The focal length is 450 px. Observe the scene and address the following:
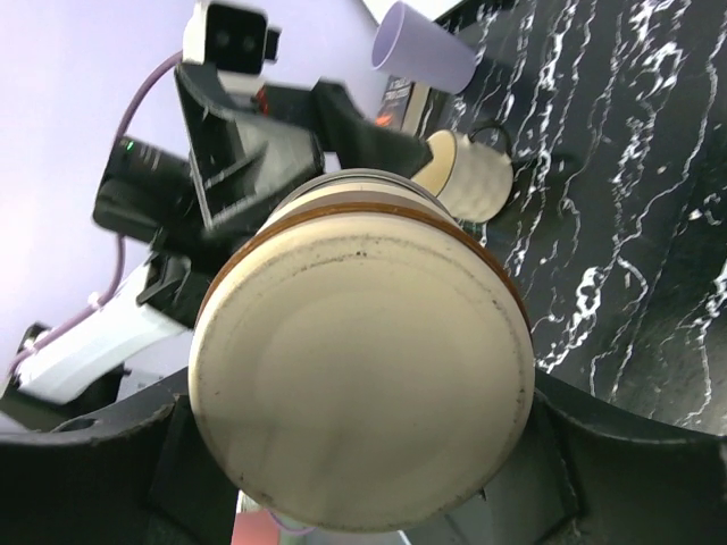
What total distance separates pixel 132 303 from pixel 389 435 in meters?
0.36

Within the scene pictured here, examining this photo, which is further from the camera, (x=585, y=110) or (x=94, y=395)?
(x=94, y=395)

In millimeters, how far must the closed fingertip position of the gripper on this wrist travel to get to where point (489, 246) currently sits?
388

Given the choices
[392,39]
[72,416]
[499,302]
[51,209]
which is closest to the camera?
[499,302]

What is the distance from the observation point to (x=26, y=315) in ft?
2.37

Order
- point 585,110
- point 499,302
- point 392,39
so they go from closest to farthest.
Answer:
point 499,302 < point 585,110 < point 392,39

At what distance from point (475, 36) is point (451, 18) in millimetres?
98

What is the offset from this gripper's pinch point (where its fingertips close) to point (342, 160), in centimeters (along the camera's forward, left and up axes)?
(15.2, 1.6, 9.8)

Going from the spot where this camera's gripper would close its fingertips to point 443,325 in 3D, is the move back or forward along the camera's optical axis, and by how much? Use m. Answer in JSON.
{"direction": "back", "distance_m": 0.071}

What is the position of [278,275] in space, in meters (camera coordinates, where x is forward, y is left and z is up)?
(0.075, 0.015, 0.000)

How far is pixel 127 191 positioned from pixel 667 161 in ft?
1.31

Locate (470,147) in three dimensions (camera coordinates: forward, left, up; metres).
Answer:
(0.461, -0.107, 0.136)

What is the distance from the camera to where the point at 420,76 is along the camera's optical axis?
1.952 feet

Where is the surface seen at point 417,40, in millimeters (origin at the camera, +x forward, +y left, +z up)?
(555, -62, 298)

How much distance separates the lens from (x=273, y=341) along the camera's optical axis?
0.08m

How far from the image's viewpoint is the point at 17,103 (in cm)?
65.3

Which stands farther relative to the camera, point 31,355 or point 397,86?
point 397,86

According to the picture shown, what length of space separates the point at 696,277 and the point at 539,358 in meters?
0.15

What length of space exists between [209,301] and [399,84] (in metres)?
0.77

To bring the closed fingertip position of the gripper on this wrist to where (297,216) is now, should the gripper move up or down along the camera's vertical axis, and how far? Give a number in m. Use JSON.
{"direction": "up", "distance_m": 0.030}

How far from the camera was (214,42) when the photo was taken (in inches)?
11.36

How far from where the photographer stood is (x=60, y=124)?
0.68 m

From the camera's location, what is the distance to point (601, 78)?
41.2 cm

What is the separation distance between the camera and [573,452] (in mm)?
32

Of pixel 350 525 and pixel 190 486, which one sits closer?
pixel 190 486

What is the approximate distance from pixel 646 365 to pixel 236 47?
367 millimetres

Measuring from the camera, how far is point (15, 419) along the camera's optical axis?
0.42 metres
